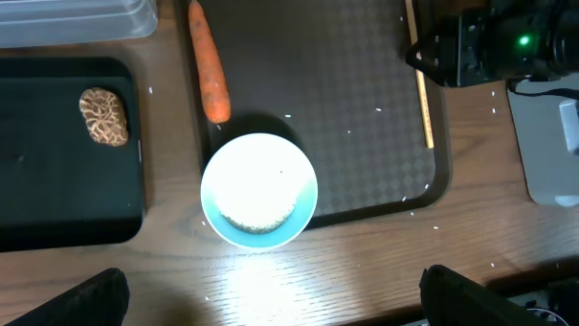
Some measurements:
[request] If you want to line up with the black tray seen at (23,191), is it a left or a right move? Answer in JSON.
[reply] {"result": "left"}
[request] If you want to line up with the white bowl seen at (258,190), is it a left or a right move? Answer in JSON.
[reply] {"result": "left"}
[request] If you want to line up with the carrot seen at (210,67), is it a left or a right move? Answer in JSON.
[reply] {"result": "left"}
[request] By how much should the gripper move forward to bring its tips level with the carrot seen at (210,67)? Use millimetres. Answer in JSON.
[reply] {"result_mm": 275}
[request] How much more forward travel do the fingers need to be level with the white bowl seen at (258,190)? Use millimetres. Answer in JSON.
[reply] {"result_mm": 240}
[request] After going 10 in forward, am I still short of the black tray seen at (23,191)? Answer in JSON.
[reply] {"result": false}
